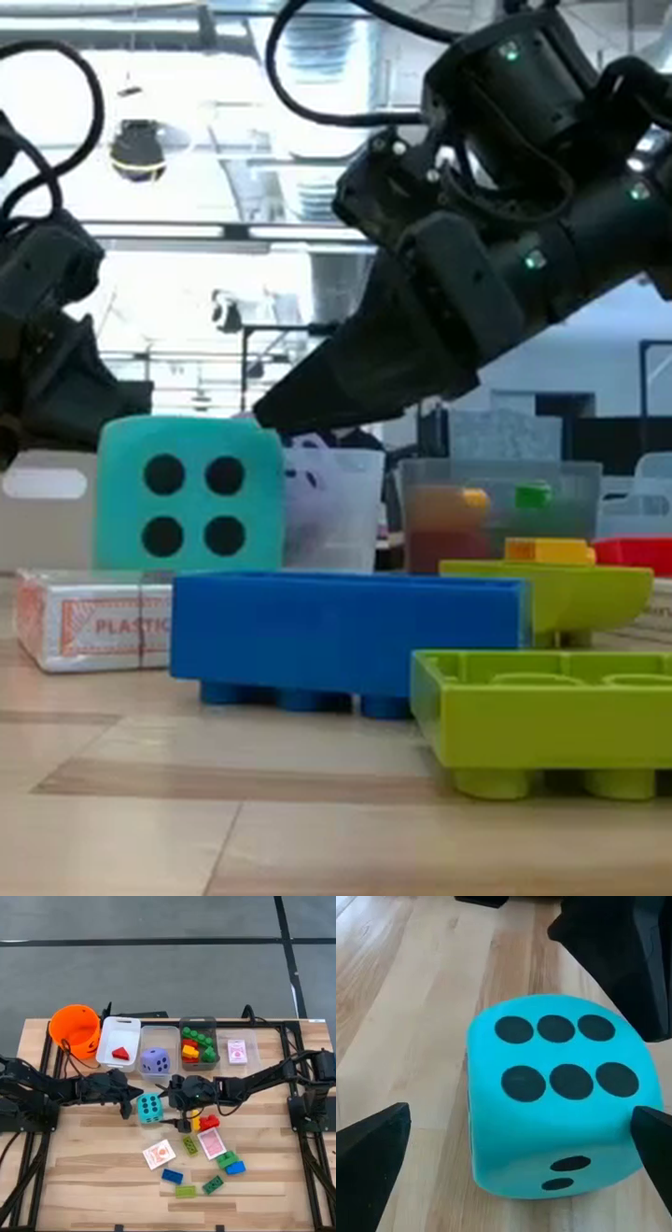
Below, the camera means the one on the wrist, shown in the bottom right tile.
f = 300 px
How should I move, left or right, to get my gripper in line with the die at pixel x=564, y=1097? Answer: right
